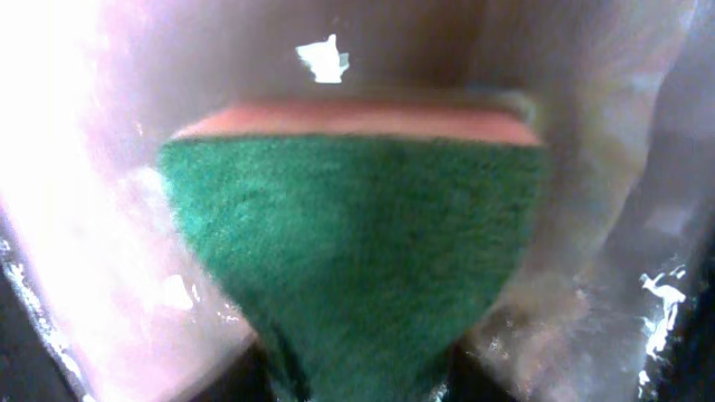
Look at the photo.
The separation between the fingertips and the green sponge seen at (358, 223) measures 0.04 meters.
